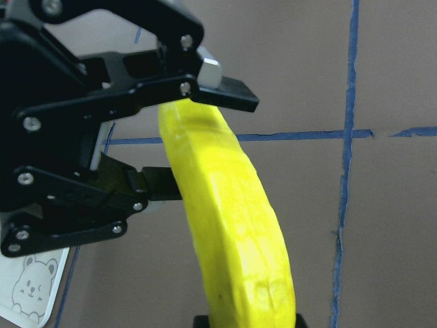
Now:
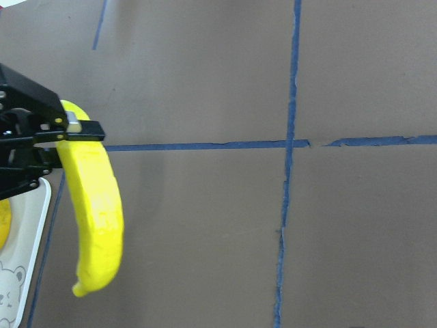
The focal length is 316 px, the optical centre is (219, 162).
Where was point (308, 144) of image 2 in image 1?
[370, 134]
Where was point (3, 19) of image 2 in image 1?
hidden
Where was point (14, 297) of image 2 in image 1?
[45, 291]
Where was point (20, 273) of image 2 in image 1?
[52, 266]
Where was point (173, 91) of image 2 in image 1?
hidden
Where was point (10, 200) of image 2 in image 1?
hidden
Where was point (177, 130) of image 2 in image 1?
hidden
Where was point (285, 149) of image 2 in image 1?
[342, 140]
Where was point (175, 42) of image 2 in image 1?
[219, 32]
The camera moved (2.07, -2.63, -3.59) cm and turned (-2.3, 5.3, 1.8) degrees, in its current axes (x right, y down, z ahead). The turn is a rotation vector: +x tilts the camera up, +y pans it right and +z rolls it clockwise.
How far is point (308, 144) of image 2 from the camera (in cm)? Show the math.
In image 1: (370, 134)
Lens distortion: small
Without the rotation = (370, 134) rotated by (2.3, -5.3, -1.8) degrees = (335, 118)
Parallax in x = 335 - 308 = 27 px
Pixels from centre = 335 - 219 = 116 px
Depth = (focal length × move right - pixels from centre × move ahead) / parallax = (316 × 2.07 - 116 × (-3.59)) / 27 = (654.12 - (-416.44)) / 27 = 1070.56 / 27 = 39.7 cm
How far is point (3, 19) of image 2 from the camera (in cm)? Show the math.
In image 1: hidden, so can't triangulate
Depth by eye ≈ 82.0 cm
